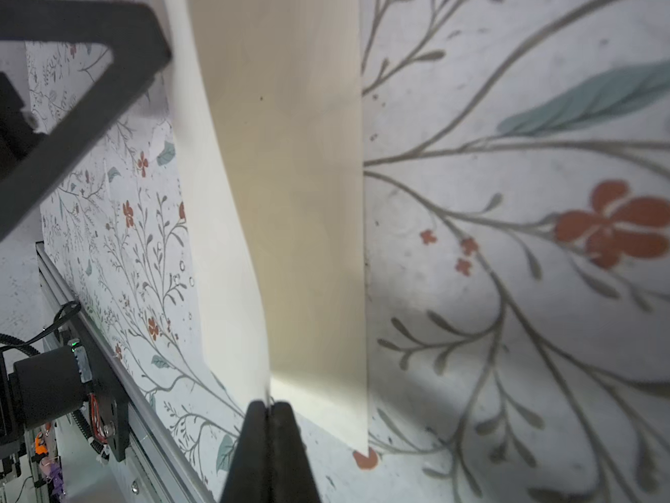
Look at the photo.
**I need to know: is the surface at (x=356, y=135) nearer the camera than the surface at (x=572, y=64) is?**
no

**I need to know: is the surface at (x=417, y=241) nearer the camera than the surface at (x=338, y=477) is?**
yes

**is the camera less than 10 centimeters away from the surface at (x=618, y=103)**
yes

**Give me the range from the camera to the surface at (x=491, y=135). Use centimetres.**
8.1 centimeters

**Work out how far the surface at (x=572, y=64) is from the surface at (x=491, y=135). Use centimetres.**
1.7 centimeters

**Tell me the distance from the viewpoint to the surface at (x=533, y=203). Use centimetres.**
7.9 centimeters

